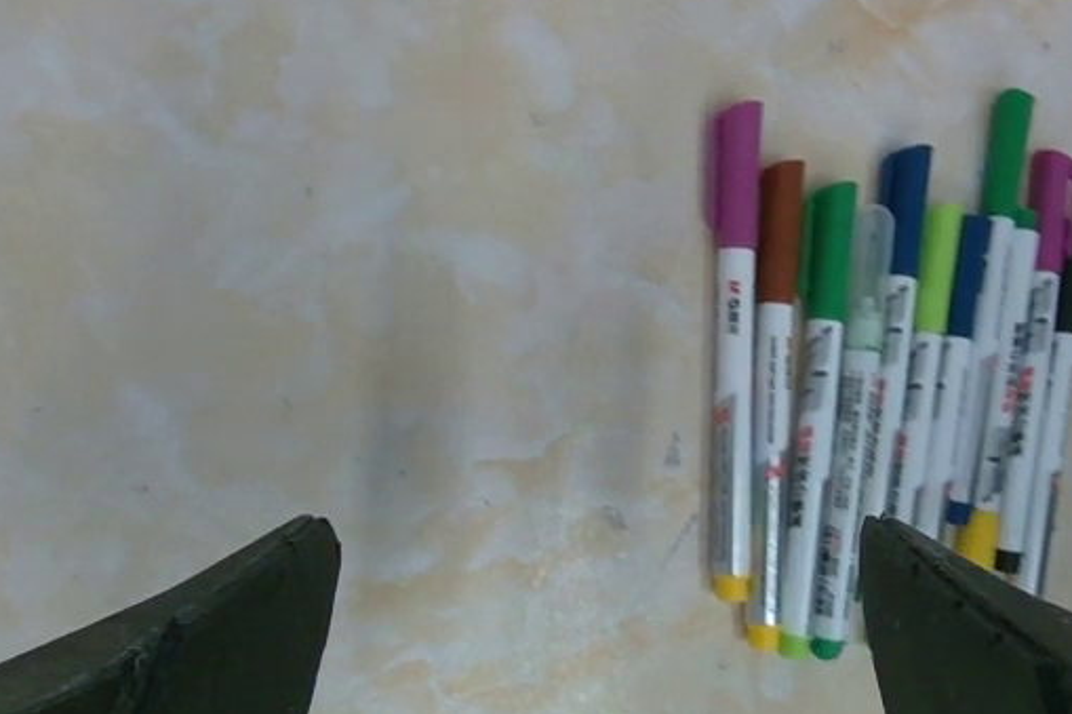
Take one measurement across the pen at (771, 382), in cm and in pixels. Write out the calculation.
Real size ≈ 13.9 cm
Opposite edges: (759, 649), (782, 163)
Size in the image = √((782 − 759)² + (649 − 163)²) = 487 px
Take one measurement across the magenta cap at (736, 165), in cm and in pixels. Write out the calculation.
Real size ≈ 4.0 cm
Opposite edges: (735, 247), (738, 104)
Size in the image = √((738 − 735)² + (247 − 104)²) = 143 px
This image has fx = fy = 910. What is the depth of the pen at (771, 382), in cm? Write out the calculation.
Distance from the camera = focal length × real size / size in the image = 910 × 13.9 / 487 = 26.0 cm
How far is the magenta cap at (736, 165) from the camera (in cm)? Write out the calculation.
Distance from the camera = focal length × real size / size in the image = 910 × 4.0 / 143 = 25.5 cm
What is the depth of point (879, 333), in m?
0.27
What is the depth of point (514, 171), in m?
0.24
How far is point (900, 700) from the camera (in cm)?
12.9
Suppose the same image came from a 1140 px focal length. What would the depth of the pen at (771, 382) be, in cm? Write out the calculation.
Distance from the camera = focal length × real size / size in the image = 1140 × 13.9 / 487 = 32.5 cm
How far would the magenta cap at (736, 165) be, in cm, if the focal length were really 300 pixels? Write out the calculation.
Distance from the camera = focal length × real size / size in the image = 300 × 4.0 / 143 = 8.4 cm
